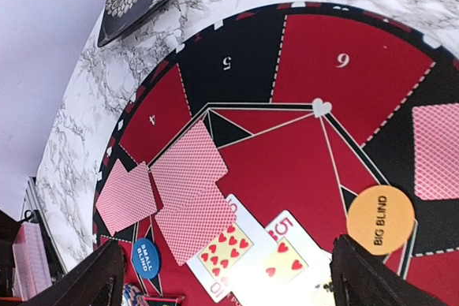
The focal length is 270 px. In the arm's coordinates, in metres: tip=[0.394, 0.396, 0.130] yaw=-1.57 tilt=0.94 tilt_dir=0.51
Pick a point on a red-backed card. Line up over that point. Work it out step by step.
Red-backed card: at (448, 130)
Where the gripper would land: (314, 228)
Gap right in the picture ≈ 0.108 m
Gap up in the picture ≈ 0.056 m
Picture right, in the arm's axes = (cos(yaw), sin(yaw)) = (cos(-1.57), sin(-1.57)) = (0.001, -1.000)
Picture up, in the arm's axes = (-sin(yaw), cos(yaw)) = (1.000, 0.001)
Move = gap right × picture right + gap up × picture up = 0.108 × (0.001, -1.000) + 0.056 × (1.000, 0.001) = (0.056, -0.108) m
New position = tip + move = (0.394, 0.396) + (0.056, -0.108) = (0.450, 0.288) m
Distance to move = √(0.056² + (-0.108)²) = 0.122 m
Lined up before moving (within 0.02 m)? 0.122 ≥ 0.02, so no
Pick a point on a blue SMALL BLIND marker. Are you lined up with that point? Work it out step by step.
Blue SMALL BLIND marker: at (147, 262)
Where the gripper would land: (314, 228)
Gap right in the picture ≈ -0.185 m
Gap up in the picture ≈ -0.046 m
Picture right, in the arm's axes = (cos(yaw), sin(yaw)) = (cos(-1.57), sin(-1.57)) = (0.001, -1.000)
Picture up, in the arm's axes = (-sin(yaw), cos(yaw)) = (1.000, 0.001)
Move = gap right × picture right + gap up × picture up = -0.185 × (0.001, -1.000) + (-0.046) × (1.000, 0.001) = (-0.046, 0.185) m
New position = tip + move = (0.394, 0.396) + (-0.046, 0.185) = (0.348, 0.581) m
Distance to move = √((-0.046)² + 0.185²) = 0.191 m
Lined up (within 0.02 m)? 0.191 ≥ 0.02, so no
